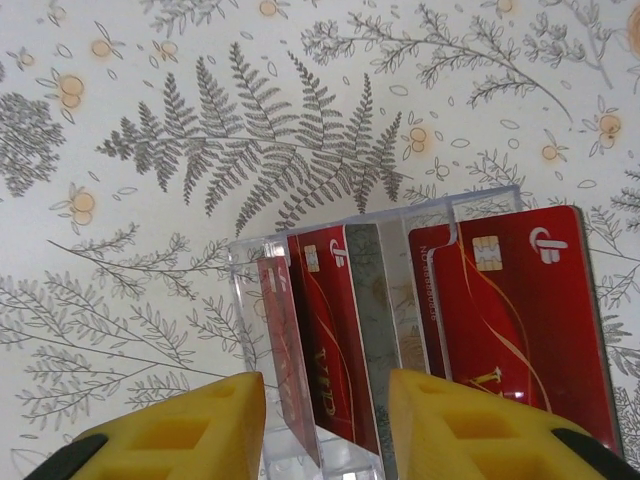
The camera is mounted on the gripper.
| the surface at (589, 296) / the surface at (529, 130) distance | 15.2 centimeters |
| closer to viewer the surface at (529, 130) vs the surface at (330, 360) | The surface at (330, 360) |
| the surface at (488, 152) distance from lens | 22.0 centimeters |
